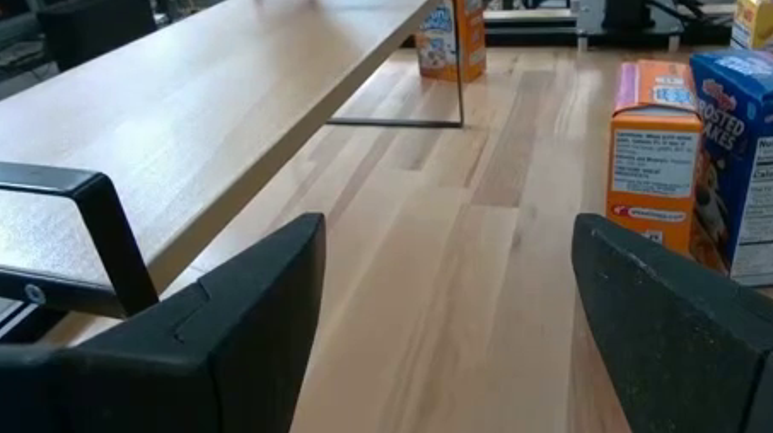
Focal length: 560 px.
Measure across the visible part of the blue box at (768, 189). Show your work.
True span ≈ 12.9 cm
Edges: (768, 53), (768, 283)
Span in the image = 283 - 53 = 230 px
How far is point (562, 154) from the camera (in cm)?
48.2
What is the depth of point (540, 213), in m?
0.407
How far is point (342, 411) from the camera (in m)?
0.279
